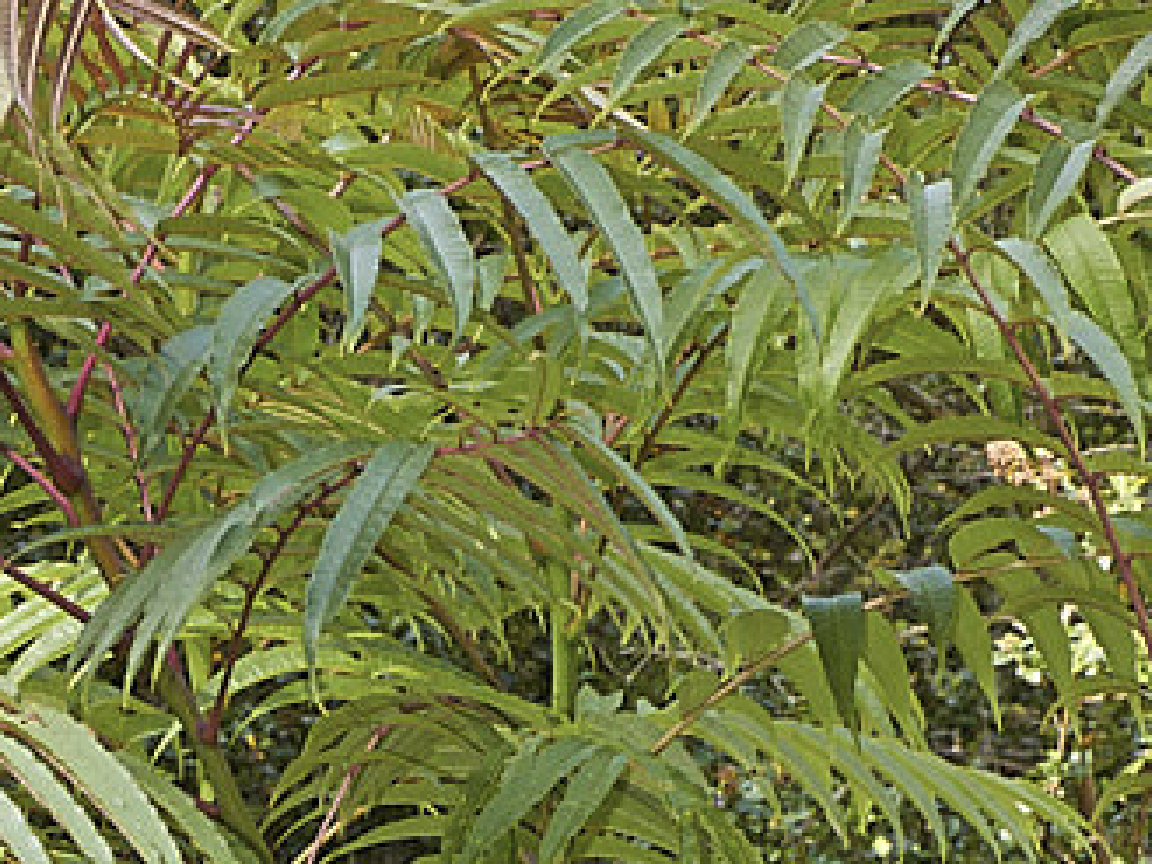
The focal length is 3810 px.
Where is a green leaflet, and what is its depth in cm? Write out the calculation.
Location: (358, 529)
Endpoints: (302, 641), (411, 438)
Size in pixels = sqrt((411 - 302)**2 + (641 - 438)**2) = 230 px
Real size ~ 9.9 cm
Distance = focal length * real size / size in pixels = 3810 * 9.9 / 230 = 164.0 cm
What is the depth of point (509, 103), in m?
2.02
